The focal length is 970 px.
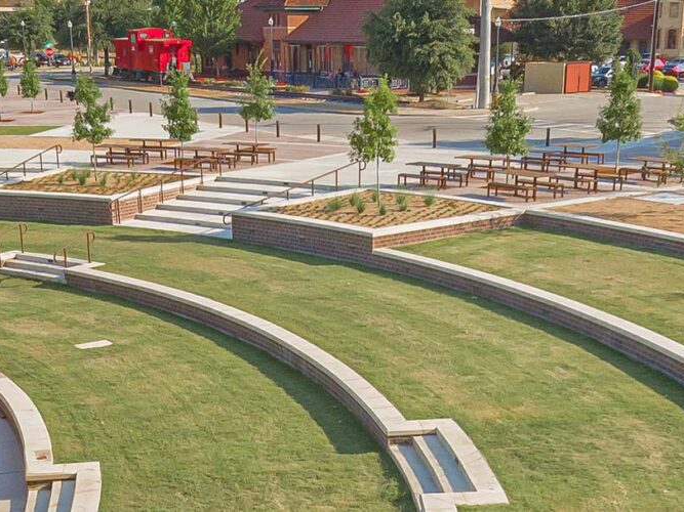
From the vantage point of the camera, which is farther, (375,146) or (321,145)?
(321,145)

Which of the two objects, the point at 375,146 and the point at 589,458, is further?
the point at 375,146

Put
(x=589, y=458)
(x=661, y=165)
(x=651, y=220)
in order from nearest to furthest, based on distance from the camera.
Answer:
(x=589, y=458) < (x=651, y=220) < (x=661, y=165)

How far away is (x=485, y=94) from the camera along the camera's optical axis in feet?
162

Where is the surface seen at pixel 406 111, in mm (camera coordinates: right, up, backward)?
(3283, 7362, -49279)

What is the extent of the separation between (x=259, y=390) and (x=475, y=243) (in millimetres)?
7803

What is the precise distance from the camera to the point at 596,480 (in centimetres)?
950

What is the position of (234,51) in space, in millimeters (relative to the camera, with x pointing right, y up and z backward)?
(-8632, 16448, -78698)

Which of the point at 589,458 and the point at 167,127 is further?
the point at 167,127

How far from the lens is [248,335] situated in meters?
14.9

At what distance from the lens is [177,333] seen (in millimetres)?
15510

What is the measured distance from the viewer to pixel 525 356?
1317 centimetres

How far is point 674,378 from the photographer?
12.2 metres

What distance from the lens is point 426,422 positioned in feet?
35.8

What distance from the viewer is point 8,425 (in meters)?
12.9

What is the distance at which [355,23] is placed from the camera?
67.3 m

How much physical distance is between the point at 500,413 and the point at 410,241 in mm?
8373

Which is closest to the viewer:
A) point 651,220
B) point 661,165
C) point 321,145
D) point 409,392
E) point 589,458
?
point 589,458

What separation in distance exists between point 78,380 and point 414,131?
28268 mm

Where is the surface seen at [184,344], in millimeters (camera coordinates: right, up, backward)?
(-2395, -1348, -14915)

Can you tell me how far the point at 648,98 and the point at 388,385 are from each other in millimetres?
45927

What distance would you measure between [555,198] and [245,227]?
7.56 meters

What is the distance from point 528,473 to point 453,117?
1502 inches
